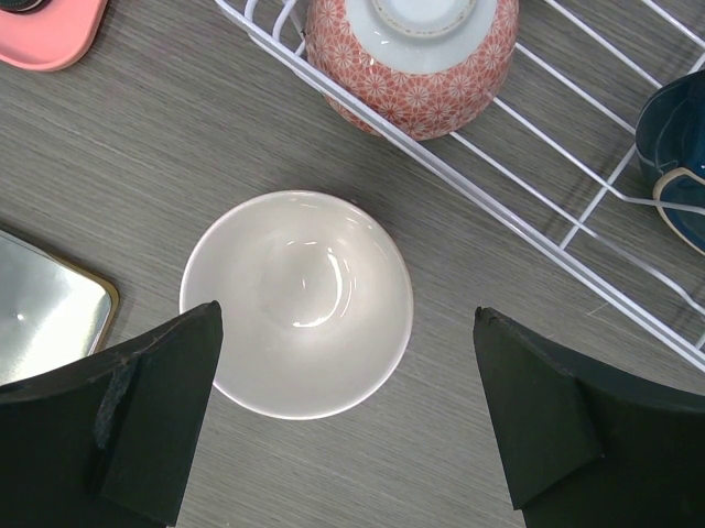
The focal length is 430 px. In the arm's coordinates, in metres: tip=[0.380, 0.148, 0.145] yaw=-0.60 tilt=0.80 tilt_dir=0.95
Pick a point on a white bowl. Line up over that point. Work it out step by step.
White bowl: at (306, 277)
Where the gripper would land: (345, 278)
Gap right in the image ≈ -0.024 m
Gap up in the image ≈ 0.000 m
Image right, in the arm's axes = (cos(yaw), sin(yaw)) = (cos(-0.60), sin(-0.60)) = (0.825, -0.565)
Image up, in the arm's axes = (-sin(yaw), cos(yaw)) = (0.565, 0.825)
Move = gap right * image right + gap up * image up = -0.024 * (0.825, -0.565) + 0.000 * (0.565, 0.825) = (-0.020, 0.014) m
Target = tip + move = (0.380, 0.148) + (-0.020, 0.014) = (0.360, 0.162) m
Distance to move = sqrt((-0.020)^2 + 0.014^2) = 0.024 m
Lined up before the move (within 0.02 m)? 0.024 >= 0.02, so no
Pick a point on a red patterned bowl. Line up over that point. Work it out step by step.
Red patterned bowl: at (426, 61)
Where the gripper would land: (345, 278)
Gap right in the image ≈ 0.036 m
Gap up in the image ≈ 0.107 m
Image right, in the arm's axes = (cos(yaw), sin(yaw)) = (cos(-0.60), sin(-0.60)) = (0.825, -0.565)
Image up, in the arm's axes = (-sin(yaw), cos(yaw)) = (0.565, 0.825)
Move = gap right * image right + gap up * image up = 0.036 * (0.825, -0.565) + 0.107 * (0.565, 0.825) = (0.090, 0.068) m
Target = tip + move = (0.380, 0.148) + (0.090, 0.068) = (0.470, 0.216) m
Distance to move = sqrt(0.090^2 + 0.068^2) = 0.113 m
Lined up before the move (within 0.02 m)? 0.113 >= 0.02, so no
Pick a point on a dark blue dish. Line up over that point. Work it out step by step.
Dark blue dish: at (672, 121)
Where the gripper would land: (345, 278)
Gap right in the image ≈ 0.147 m
Gap up in the image ≈ 0.080 m
Image right, in the arm's axes = (cos(yaw), sin(yaw)) = (cos(-0.60), sin(-0.60)) = (0.825, -0.565)
Image up, in the arm's axes = (-sin(yaw), cos(yaw)) = (0.565, 0.825)
Move = gap right * image right + gap up * image up = 0.147 * (0.825, -0.565) + 0.080 * (0.565, 0.825) = (0.166, -0.017) m
Target = tip + move = (0.380, 0.148) + (0.166, -0.017) = (0.546, 0.131) m
Distance to move = sqrt(0.166^2 + (-0.017)^2) = 0.167 m
Lined up before the move (within 0.02 m)? 0.167 >= 0.02, so no
